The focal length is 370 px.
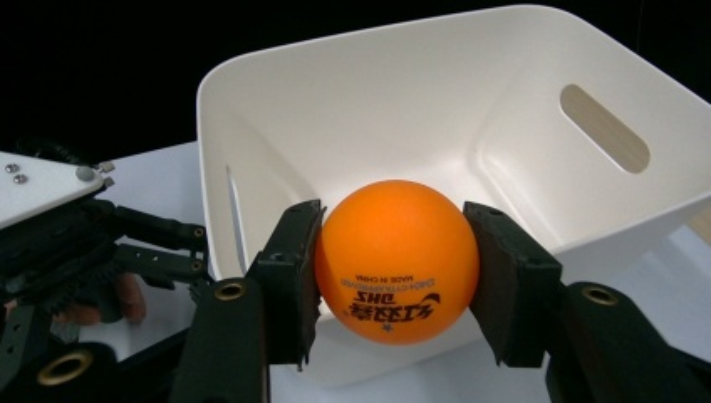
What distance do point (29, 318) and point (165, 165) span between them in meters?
0.219

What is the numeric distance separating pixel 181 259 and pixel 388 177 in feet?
0.659

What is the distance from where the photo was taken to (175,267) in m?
0.207

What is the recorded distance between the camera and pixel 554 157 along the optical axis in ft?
0.973

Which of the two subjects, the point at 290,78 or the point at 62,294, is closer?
the point at 62,294

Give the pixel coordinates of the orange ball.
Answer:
(396, 259)

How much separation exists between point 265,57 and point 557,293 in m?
0.217

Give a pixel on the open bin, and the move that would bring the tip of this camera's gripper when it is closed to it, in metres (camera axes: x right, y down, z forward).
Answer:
(535, 101), offset (0.140, -0.088, 0.185)

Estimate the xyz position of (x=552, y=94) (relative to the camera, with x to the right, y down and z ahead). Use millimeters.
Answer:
(155, -83, 284)

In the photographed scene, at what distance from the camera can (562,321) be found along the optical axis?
0.067 m

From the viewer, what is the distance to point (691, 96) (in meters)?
0.196

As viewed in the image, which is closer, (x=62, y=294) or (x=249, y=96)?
(x=62, y=294)

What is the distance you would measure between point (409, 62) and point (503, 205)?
156 millimetres

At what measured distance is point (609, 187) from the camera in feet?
0.841

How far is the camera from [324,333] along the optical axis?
0.146m

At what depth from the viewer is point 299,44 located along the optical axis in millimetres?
235

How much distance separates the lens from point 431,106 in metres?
0.309

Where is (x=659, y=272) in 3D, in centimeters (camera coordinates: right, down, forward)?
(24.8, 5.8, 29.4)

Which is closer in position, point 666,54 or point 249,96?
point 249,96
